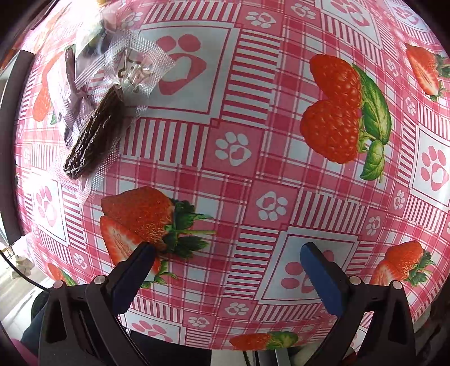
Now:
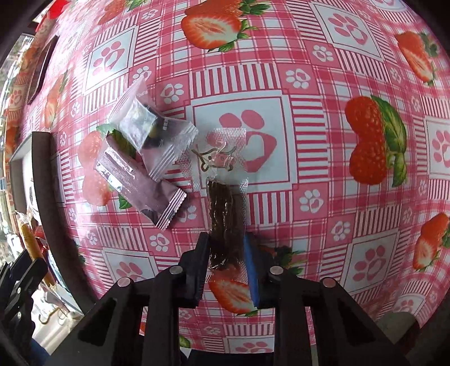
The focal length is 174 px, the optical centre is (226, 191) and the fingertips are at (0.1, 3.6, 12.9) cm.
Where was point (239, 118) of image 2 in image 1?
[176, 40]
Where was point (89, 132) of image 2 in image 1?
[58, 51]
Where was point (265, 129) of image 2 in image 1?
[197, 53]
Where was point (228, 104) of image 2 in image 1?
[171, 29]
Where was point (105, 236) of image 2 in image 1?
[35, 154]
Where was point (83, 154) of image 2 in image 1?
[46, 72]
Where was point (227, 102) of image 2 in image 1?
[171, 27]
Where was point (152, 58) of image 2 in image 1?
out of view
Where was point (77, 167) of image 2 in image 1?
[38, 84]
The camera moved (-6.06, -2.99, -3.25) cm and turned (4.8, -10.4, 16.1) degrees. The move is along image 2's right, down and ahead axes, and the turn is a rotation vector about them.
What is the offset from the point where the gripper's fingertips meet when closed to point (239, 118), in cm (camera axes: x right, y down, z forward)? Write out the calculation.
Match in image 1: (176, 40)
Lens distortion: too large to triangulate
Depth by eye ~ 13.9 cm
Right of the camera ~ 1.1 cm
Down from the camera ~ -6.3 cm
From the fingertips = (right, down, depth) - fingertips = (1.1, -6.3, 13.9) - (0.1, 3.6, 12.9) = (1.0, -9.9, 1.0) cm
If I closed now, would that point be between the fingertips? no
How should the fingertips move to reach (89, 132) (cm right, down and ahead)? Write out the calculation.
Match in image 1: (58, 51)
Lens distortion: too large to triangulate
Depth by eye ~ 16.3 cm
Right of the camera ~ -17.8 cm
Down from the camera ~ -7.7 cm
From the fingertips = (right, down, depth) - fingertips = (-17.8, -7.7, 16.3) - (0.1, 3.6, 12.9) = (-17.9, -11.3, 3.4) cm
If I closed now, would that point be between the fingertips? no
